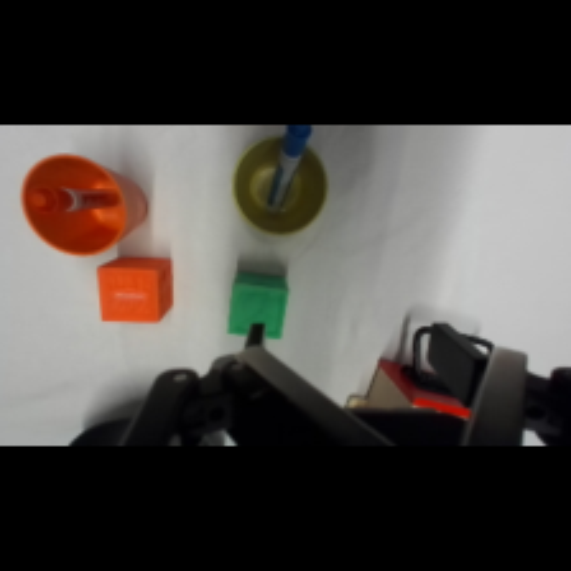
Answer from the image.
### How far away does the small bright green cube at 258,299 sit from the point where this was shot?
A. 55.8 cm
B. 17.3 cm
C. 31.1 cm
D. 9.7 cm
C.

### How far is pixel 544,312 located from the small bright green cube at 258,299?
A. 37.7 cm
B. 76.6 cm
A.

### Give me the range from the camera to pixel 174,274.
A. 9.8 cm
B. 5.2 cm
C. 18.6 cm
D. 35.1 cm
D.

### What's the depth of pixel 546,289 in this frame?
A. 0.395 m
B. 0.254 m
A.

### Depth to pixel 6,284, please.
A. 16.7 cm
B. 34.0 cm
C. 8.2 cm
B.

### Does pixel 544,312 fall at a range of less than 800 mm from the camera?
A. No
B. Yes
B.

